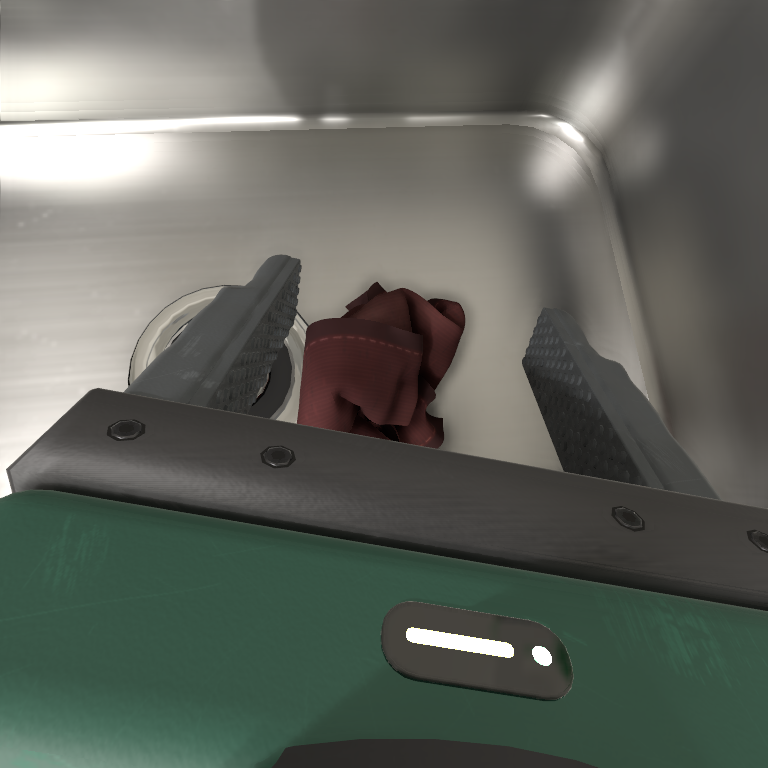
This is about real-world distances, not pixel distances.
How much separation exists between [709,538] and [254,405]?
20.1 cm

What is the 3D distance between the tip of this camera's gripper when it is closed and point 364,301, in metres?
0.080

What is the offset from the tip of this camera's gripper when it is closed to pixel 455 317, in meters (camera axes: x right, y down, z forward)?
(0.022, -0.006, 0.055)

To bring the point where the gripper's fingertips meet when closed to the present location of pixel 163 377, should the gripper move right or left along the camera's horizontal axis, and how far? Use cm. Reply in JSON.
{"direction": "left", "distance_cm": 5.5}

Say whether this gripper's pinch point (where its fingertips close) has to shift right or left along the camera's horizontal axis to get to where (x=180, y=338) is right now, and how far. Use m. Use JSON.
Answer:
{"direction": "left", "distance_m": 0.058}

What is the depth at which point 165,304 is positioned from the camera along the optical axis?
0.249 metres

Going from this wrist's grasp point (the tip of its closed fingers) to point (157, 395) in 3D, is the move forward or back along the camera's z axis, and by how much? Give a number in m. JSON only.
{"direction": "back", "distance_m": 0.090}

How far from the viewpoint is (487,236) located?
0.276 meters

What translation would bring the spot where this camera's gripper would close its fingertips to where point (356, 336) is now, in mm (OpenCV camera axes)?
(-22, 7, 11)

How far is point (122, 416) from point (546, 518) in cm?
6.1

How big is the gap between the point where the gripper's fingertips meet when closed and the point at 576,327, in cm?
5.5

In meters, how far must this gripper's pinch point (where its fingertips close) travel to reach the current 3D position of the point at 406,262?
0.093

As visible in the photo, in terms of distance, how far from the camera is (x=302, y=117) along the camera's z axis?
0.279 meters

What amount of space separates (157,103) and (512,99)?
19.3 centimetres

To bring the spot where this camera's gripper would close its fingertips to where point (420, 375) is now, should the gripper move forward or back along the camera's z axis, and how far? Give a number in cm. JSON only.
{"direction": "forward", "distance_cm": 5.8}

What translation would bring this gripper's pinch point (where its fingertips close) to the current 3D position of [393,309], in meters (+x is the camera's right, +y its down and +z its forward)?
(-0.008, -0.005, 0.025)

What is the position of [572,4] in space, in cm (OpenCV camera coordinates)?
(8.9, -17.9, 23.8)

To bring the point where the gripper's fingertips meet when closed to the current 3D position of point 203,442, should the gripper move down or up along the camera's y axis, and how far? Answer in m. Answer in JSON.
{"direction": "down", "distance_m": 0.034}

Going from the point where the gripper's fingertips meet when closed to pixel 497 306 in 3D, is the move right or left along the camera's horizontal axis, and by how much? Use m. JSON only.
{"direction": "right", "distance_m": 0.048}

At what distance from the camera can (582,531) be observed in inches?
2.68
